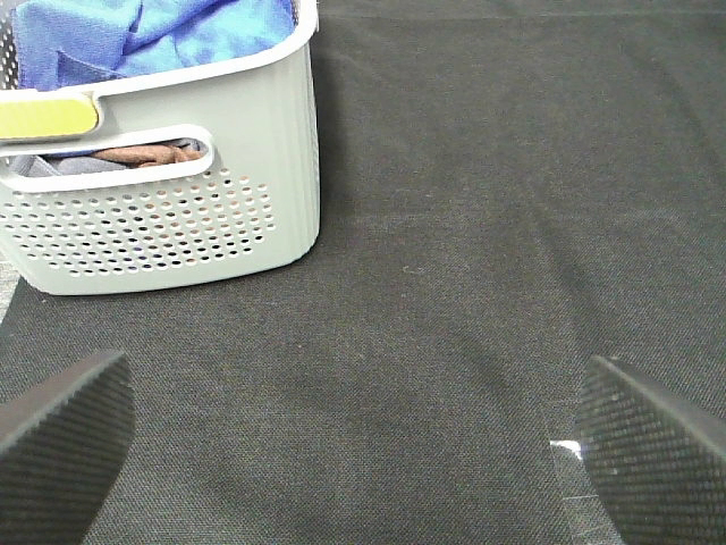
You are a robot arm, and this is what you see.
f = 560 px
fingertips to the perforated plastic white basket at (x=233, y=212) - 283 mm
